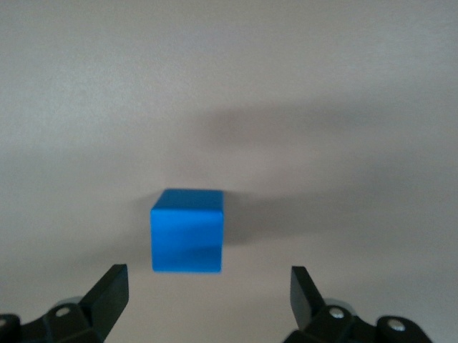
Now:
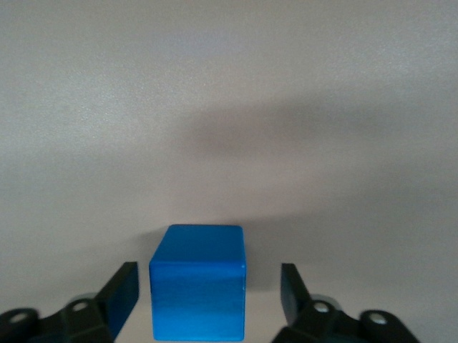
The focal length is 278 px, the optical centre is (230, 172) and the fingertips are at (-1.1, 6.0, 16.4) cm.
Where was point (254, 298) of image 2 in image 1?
[232, 251]
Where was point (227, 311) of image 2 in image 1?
[208, 250]
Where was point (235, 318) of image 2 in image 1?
[214, 255]
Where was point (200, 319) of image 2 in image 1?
[188, 256]
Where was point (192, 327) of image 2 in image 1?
[182, 262]
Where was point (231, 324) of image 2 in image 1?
[211, 260]
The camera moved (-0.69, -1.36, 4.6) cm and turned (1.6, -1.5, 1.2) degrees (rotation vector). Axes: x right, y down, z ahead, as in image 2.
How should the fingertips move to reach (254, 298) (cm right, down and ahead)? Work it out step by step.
In image 1: (232, 251)
Lens distortion: small
Without the rotation = (232, 251) rotated by (-1.6, 1.5, -1.2) degrees = (241, 259)
Disparity in y = 259 − 298 = -39 px
Pixels from centre = 259 − 172 = 87 px
Depth = (focal length × move down − pixels from centre × move ahead) ÷ disparity = (278 × (-1.36) − 87 × 4.6) ÷ (-39) = (-378.08 − 400.2) ÷ (-39) = -778.28 ÷ (-39) = 20.0 cm
Right of the camera = (x − centre x) × depth ÷ focal length = (254 − 230) × 20.0 ÷ 278 = 1.7 cm
Down from the camera = (y − centre y) × depth ÷ focal length = (298 − 172) × 20.0 ÷ 278 = 9.1 cm
From the fingertips = (right, down, depth) − fingertips = (1.7, 9.1, 20.0) − (-1.1, 6.0, 16.4) = (2.8, 3.1, 3.6) cm
Would closing now pinch that exact spot? no
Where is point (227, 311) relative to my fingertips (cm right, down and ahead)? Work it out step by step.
In image 1: (208, 250)
Lens distortion: small
Without the rotation = (208, 250) rotated by (-1.6, 1.5, -1.2) degrees = (217, 259)
Disparity in y = 259 − 311 = -52 px
Pixels from centre = 259 − 172 = 87 px
Depth = (focal length × move down − pixels from centre × move ahead) ÷ disparity = (278 × (-1.36) − 87 × 4.6) ÷ (-52) = (-378.08 − 400.2) ÷ (-52) = -778.28 ÷ (-52) = 15.0 cm
Right of the camera = (x − centre x) × depth ÷ focal length = (227 − 230) × 15.0 ÷ 278 = -0.2 cm
Down from the camera = (y − centre y) × depth ÷ focal length = (311 − 172) × 15.0 ÷ 278 = 7.5 cm
From the fingertips = (right, down, depth) − fingertips = (-0.2, 7.5, 15.0) − (-1.1, 6.0, 16.4) = (0.9, 1.5, -1.4) cm
Would closing now pinch that exact spot? maybe
